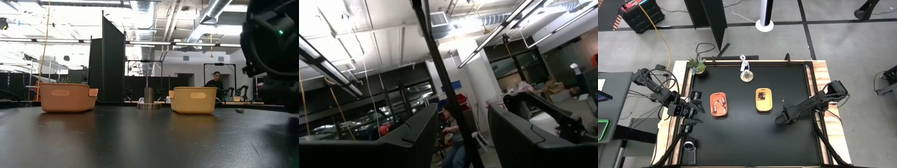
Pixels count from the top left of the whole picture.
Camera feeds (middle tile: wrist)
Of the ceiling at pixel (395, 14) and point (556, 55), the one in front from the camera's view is the ceiling at pixel (395, 14).
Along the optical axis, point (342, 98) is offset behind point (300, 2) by 2.24 m.
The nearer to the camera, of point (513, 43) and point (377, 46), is point (377, 46).
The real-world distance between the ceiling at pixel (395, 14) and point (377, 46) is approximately 0.95 m.
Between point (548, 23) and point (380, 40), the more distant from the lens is point (548, 23).
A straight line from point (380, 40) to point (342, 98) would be 2.13 m long.
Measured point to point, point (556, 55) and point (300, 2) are 5.87 m apart.
